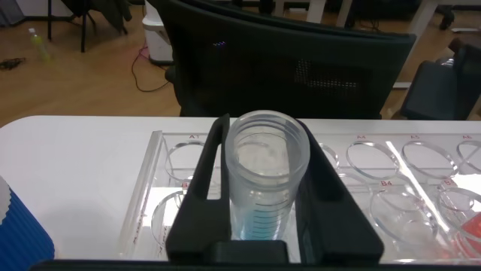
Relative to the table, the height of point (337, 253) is 9.2 centimeters.
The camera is 17.1 centimeters above the table.
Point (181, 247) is 9.2 centimeters above the table.
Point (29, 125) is 0.0 centimeters above the table.
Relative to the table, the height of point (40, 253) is 2.1 centimeters.
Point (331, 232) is 9.3 centimeters above the table.
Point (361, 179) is 0.0 centimeters above the table.
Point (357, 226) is 9.3 centimeters above the table.
